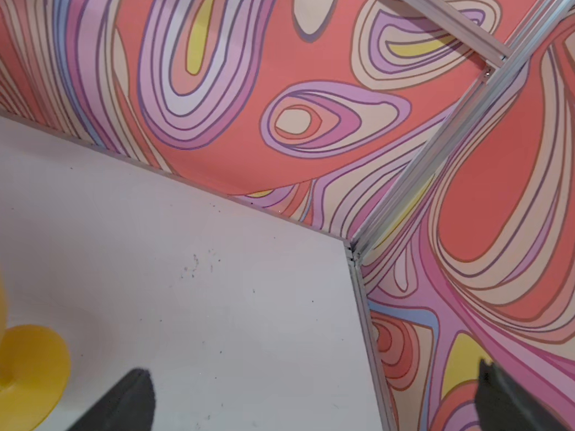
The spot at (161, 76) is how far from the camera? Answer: 61.3 centimetres.
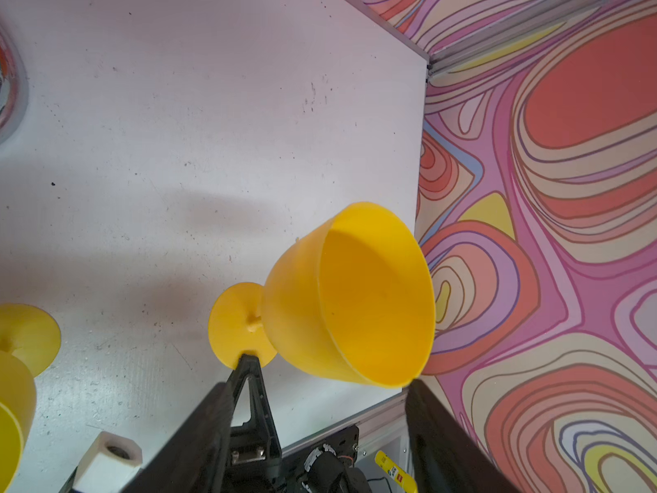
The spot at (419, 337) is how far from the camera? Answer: 15.0 centimetres.
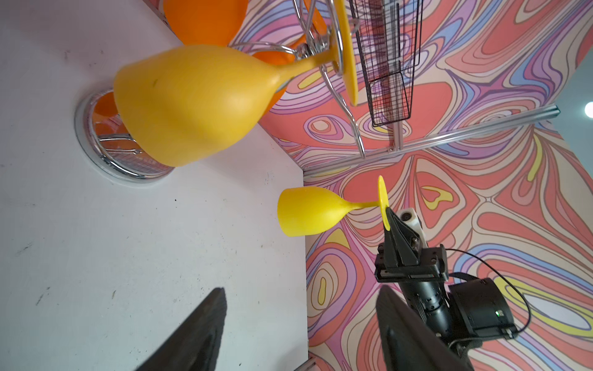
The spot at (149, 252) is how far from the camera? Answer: 33.7 centimetres.
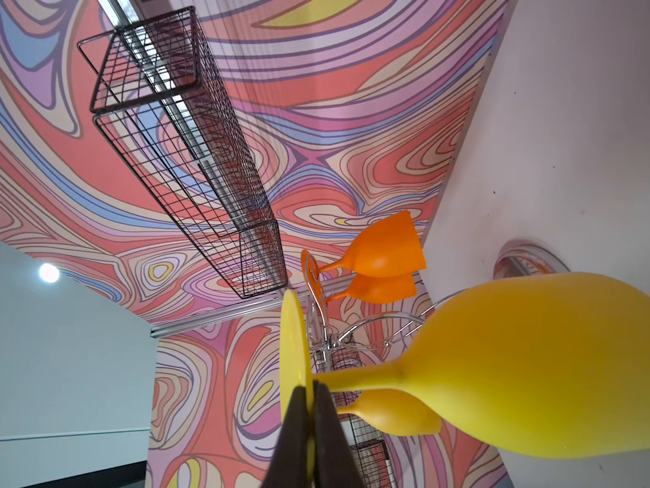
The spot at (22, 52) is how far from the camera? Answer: 30.3 centimetres.
